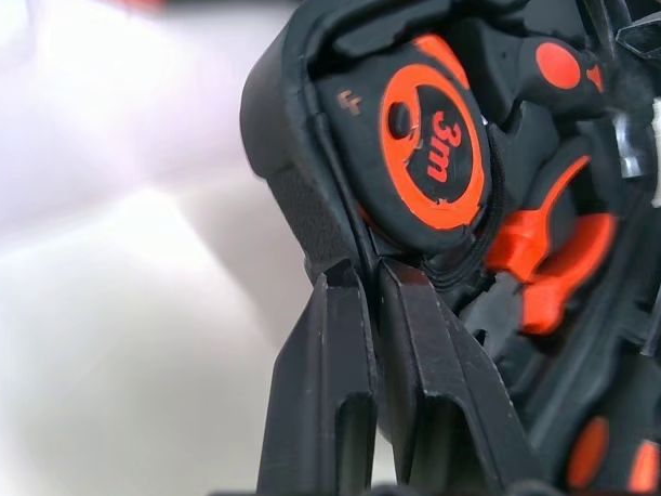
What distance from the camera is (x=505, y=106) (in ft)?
0.456

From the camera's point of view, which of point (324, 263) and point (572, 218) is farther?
point (572, 218)

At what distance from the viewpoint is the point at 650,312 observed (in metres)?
0.157

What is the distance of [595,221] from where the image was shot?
0.596ft

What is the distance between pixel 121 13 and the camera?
312 mm

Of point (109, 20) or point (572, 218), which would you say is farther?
point (109, 20)

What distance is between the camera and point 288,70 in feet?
0.289

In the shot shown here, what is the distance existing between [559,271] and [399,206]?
0.093 metres

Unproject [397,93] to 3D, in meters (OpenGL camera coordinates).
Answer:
(0.016, 0.037, -0.102)

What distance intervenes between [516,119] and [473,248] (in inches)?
2.11

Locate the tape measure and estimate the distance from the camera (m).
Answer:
(436, 154), 0.110 m

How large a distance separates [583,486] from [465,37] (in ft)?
0.472

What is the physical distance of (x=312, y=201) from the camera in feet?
0.307

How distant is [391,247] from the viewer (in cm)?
10.1

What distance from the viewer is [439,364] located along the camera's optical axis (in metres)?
0.064

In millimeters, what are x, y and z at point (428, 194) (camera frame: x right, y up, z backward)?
(25, 14, -107)

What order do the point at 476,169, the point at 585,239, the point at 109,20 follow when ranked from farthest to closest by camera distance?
the point at 109,20
the point at 585,239
the point at 476,169

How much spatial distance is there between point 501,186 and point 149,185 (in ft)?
0.500
